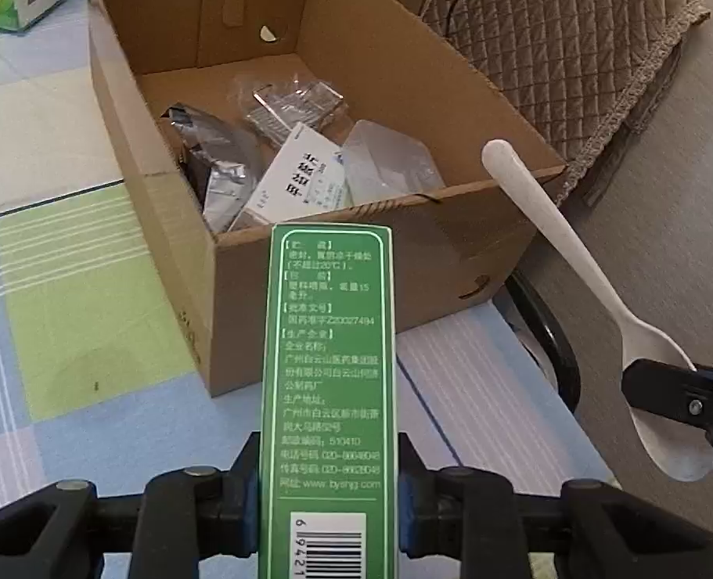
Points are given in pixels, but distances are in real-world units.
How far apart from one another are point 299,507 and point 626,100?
0.724 m

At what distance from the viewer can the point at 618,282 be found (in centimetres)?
86.8

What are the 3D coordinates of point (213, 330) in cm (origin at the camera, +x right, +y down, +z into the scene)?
(-6.7, 1.9, 26.8)

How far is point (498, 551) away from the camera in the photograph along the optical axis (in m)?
0.074

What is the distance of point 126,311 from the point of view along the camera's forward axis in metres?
0.346

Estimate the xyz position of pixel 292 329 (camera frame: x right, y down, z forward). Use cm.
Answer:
(-1.4, 0.9, 13.0)

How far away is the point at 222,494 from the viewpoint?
4.08 inches

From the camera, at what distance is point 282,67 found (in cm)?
54.2

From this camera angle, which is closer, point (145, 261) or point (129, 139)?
point (129, 139)

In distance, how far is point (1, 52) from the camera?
0.480m

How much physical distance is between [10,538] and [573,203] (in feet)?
3.036

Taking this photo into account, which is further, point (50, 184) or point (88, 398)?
point (50, 184)

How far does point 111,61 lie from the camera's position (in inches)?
13.04

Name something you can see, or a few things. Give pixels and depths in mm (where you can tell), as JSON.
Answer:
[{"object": "tall green carton", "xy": [329, 401], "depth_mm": 124}, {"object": "white packet", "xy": [300, 182], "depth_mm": 348}, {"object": "open cardboard box", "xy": [179, 245]}]

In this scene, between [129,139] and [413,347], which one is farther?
[413,347]

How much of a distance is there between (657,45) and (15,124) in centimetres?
70.9

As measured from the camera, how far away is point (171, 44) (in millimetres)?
481

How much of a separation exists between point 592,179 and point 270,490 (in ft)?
2.767
